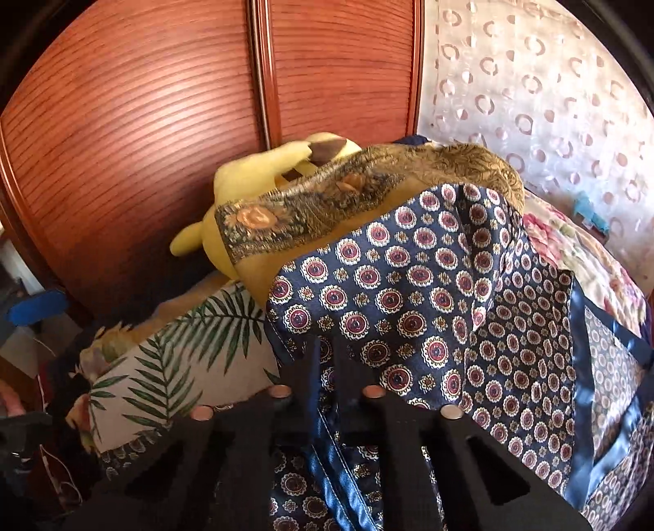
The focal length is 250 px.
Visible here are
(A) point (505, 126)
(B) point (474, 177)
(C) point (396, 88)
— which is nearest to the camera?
(B) point (474, 177)

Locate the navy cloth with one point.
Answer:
[408,286]

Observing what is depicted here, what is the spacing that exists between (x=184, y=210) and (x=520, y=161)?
1.877 metres

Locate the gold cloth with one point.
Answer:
(368,192)

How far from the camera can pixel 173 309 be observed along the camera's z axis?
1.605ft

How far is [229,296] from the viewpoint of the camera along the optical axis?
235 mm

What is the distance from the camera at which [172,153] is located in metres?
0.432

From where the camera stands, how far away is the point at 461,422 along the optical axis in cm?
6.2

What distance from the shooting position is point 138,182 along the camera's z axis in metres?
0.410

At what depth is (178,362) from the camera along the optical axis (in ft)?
0.601

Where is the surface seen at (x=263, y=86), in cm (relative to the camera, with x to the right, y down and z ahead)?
(-14.7, -45.1, 46.2)

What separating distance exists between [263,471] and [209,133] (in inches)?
24.01

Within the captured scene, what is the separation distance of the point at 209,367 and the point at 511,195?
31.1 cm

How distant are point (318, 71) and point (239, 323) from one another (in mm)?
673

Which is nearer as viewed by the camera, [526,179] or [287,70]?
[287,70]

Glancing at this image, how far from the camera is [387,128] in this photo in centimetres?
83.8

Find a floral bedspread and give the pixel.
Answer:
(572, 245)

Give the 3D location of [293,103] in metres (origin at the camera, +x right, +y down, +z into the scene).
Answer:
(-0.085, -0.456, 0.546)

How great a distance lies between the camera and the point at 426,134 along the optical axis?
1676 millimetres

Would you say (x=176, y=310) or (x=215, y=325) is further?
(x=176, y=310)
